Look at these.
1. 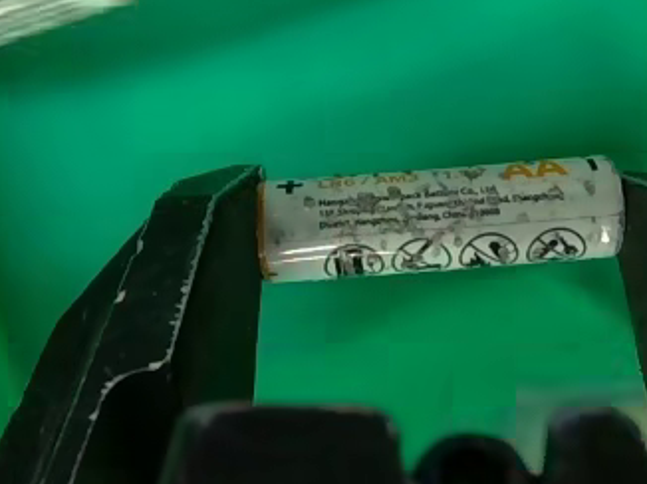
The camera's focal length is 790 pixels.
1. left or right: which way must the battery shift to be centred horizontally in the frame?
left
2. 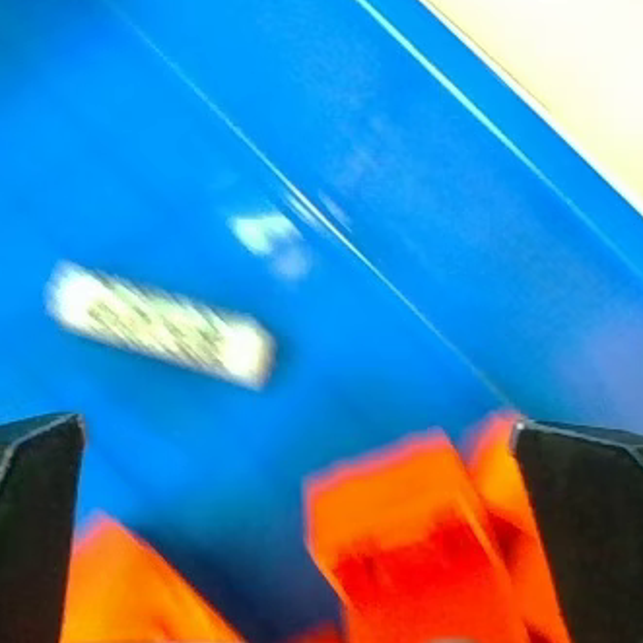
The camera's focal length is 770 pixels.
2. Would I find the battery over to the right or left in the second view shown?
left
